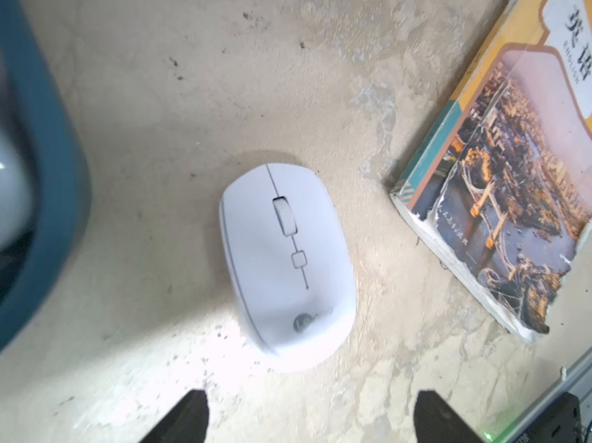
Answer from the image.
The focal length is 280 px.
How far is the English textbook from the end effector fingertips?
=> approx. 228 mm
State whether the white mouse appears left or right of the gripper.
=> left
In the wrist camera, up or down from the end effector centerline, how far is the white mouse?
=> up 23 mm
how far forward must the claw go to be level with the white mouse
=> approx. 45 mm
